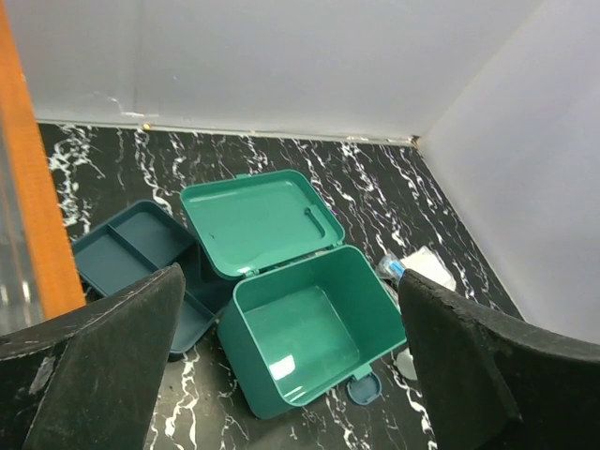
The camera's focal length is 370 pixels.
Query: Does the camera see the spot at (562, 240) from a shorter distance than the spot at (147, 265)?
Result: no
Query: distance from camera to the spot at (265, 112)? (in centimeters)
Result: approx. 80.8 cm
Query: what's the real distance the spot at (187, 97) to the spot at (265, 112)
(in centimeters)
Result: approx. 17.3 cm
Query: Measure the spot at (485, 291) to the spot at (562, 240), straight line. (in centimeters)
Result: approx. 19.1 cm
